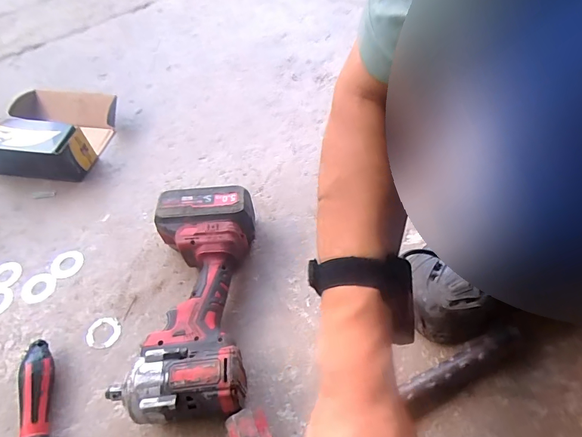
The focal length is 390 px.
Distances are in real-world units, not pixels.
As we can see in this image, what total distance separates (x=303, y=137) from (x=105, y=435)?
492 mm

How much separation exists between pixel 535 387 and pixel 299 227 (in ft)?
1.084

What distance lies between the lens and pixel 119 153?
677 millimetres

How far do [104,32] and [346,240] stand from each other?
2.866ft

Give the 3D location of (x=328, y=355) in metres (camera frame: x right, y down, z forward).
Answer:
(0.027, 0.096, 0.276)

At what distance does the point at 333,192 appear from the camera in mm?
301

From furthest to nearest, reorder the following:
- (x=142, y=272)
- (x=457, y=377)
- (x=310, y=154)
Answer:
(x=310, y=154) > (x=142, y=272) > (x=457, y=377)

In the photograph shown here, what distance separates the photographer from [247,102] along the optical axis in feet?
2.438

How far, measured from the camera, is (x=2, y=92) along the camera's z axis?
2.583 ft

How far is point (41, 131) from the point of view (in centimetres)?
60.1

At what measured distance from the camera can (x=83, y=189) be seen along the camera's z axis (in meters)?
0.626

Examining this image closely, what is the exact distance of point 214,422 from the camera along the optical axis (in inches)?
16.40

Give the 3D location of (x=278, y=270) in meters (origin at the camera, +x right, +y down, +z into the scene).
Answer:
(-0.017, 0.069, 0.522)

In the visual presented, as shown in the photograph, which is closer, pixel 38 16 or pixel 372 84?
pixel 372 84

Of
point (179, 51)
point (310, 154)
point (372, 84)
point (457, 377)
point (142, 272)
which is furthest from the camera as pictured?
point (179, 51)

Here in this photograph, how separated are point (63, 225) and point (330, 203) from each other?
1.510 feet

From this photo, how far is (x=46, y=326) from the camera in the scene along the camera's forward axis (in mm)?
486

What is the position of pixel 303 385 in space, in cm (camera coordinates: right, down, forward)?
(1.4, 18.3, 43.2)

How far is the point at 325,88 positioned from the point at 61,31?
0.669m

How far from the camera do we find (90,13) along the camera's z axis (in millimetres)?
968

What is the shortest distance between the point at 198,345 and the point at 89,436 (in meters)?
0.148

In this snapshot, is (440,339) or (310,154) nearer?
(440,339)

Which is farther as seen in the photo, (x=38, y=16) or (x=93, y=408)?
(x=38, y=16)
